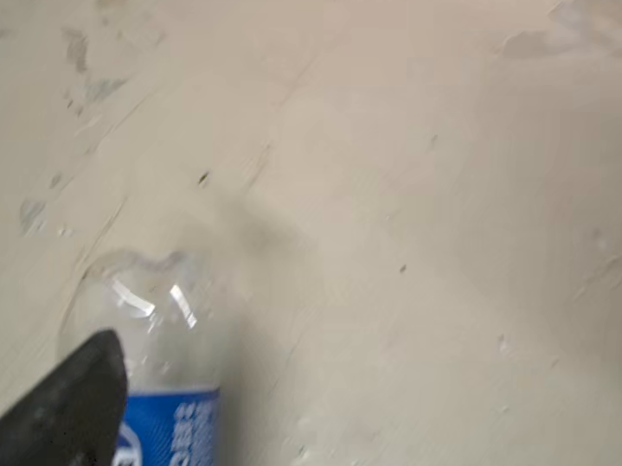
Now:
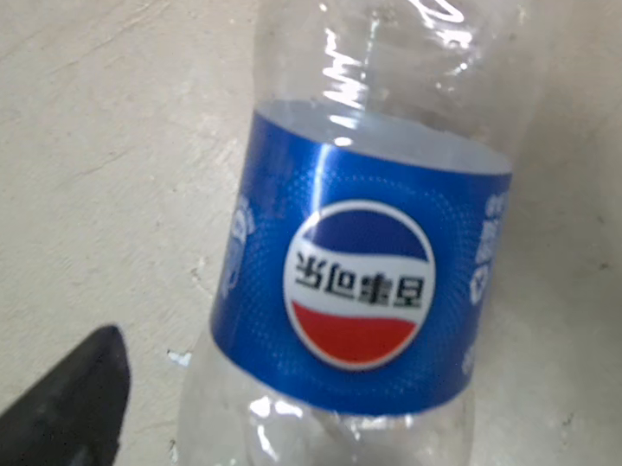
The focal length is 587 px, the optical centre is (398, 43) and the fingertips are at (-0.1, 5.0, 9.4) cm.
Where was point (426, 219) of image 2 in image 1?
[137, 425]
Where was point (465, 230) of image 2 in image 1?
[161, 430]
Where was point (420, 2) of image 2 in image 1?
[129, 310]
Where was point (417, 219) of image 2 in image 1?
[132, 426]
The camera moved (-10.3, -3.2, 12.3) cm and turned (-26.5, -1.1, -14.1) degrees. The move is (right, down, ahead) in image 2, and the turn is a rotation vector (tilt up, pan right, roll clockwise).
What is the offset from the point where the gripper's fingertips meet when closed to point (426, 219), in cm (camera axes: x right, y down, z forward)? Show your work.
In image 1: (137, 425)
Lens distortion: small
With the camera's turn undone = (137, 425) rotated by (26.5, 1.1, 14.1) degrees = (143, 52)
Shift in x = 143 - 426 = -283 px
Pixels from centre = 143 - 398 = -255 px
Depth = (focal length * move right - pixels from centre * move ahead) / shift = (587 * (-10.3) - (-255) * 12.3) / (-283) = (-6046.1 - (-3136.5)) / (-283) = -2909.6 / (-283) = 10.3 cm
Right of the camera ≈ 0.5 cm
Down from the camera ≈ 2.9 cm
From the fingertips = (right, down, depth) - fingertips = (0.5, 2.9, 10.3) - (-0.1, 5.0, 9.4) = (0.6, -2.1, 0.9) cm
If I closed now, would that point be between the fingertips? no
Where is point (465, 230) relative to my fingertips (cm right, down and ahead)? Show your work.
In image 1: (161, 430)
Lens distortion: small
With the camera's turn undone = (161, 430) rotated by (26.5, 1.1, 14.1) degrees = (163, 60)
Shift in x = 163 - 465 = -302 px
Pixels from centre = 163 - 398 = -235 px
Depth = (focal length * move right - pixels from centre * move ahead) / shift = (587 * (-10.3) - (-235) * 12.3) / (-302) = (-6046.1 - (-2890.5)) / (-302) = -3155.6 / (-302) = 10.4 cm
Right of the camera ≈ 1.2 cm
Down from the camera ≈ 3.1 cm
From the fingertips = (right, down, depth) - fingertips = (1.2, 3.1, 10.4) - (-0.1, 5.0, 9.4) = (1.3, -1.9, 1.0) cm
If I closed now, would that point be between the fingertips? no
